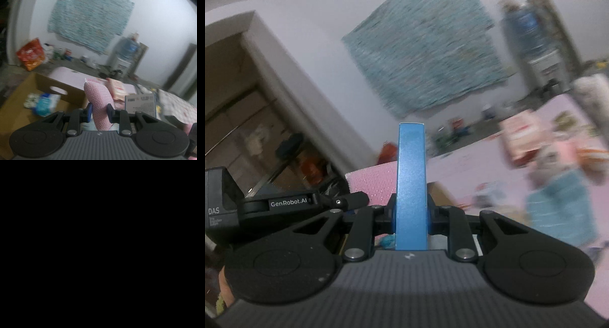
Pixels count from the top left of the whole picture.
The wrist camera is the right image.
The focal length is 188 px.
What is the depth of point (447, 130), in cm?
190.9
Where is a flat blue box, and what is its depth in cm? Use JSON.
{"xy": [411, 182], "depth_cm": 10.7}
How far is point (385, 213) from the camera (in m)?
0.095
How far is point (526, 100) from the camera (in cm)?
139.4
